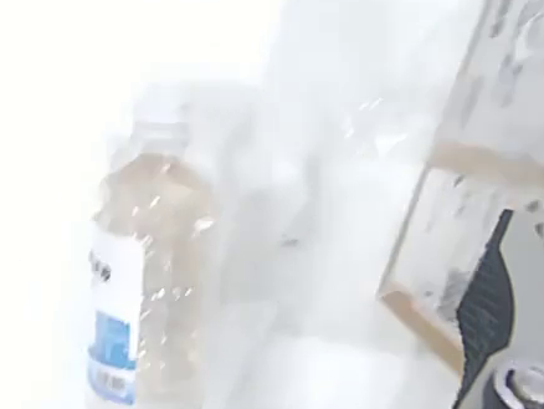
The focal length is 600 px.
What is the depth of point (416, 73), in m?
0.35
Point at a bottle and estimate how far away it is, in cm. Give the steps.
Location: (155, 215)
Edges: (90, 261), (209, 268)
Apparent size = √((209 − 90)² + (268 − 261)²) = 119 px
Physical size ≈ 6.2 cm
Distance = focal length × physical size / apparent size = 600 × 6.2 / 119 = 31.3 cm
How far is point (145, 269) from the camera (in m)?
0.29
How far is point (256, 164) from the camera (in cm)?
35.1
